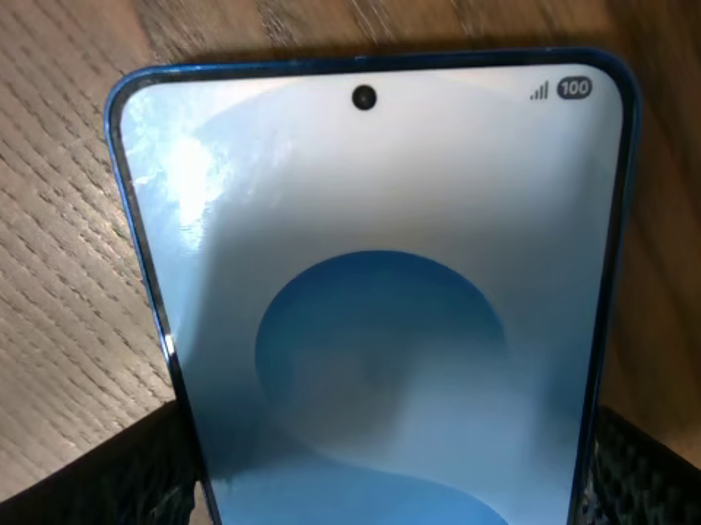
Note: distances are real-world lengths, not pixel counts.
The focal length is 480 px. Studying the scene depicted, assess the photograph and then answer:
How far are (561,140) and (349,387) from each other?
5.2 centimetres

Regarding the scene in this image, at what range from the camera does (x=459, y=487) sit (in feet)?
0.289

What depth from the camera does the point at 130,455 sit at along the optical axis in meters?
0.074

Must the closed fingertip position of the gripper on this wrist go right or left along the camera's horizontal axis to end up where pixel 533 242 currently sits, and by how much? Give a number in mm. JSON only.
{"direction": "right", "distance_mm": 20}

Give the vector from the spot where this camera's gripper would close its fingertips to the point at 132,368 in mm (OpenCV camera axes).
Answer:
(-51, -13, 4)

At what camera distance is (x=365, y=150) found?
68 millimetres

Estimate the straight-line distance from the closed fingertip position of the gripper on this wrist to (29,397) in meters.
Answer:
0.075

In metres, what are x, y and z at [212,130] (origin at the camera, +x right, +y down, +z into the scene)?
(-0.020, -0.019, 0.070)

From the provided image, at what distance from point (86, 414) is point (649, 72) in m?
0.124

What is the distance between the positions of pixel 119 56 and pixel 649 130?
84 millimetres

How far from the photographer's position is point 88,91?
79mm

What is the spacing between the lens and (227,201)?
73 mm

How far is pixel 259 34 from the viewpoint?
7.3 centimetres

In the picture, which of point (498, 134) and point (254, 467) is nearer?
point (498, 134)

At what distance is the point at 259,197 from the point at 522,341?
48 mm

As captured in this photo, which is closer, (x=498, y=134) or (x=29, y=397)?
(x=498, y=134)

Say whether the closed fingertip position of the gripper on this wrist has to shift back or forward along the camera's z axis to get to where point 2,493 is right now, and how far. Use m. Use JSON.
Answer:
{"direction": "forward", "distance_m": 0.021}

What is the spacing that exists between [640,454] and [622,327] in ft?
0.079

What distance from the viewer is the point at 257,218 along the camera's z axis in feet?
0.240

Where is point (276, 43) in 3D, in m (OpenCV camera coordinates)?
(-0.011, -0.033, 0.073)

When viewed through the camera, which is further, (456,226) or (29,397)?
(29,397)

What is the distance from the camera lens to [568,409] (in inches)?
3.16

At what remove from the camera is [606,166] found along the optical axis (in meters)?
0.065

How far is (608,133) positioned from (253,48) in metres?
0.054

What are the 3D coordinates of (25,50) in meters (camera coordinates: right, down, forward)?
(-0.050, -0.033, 0.078)
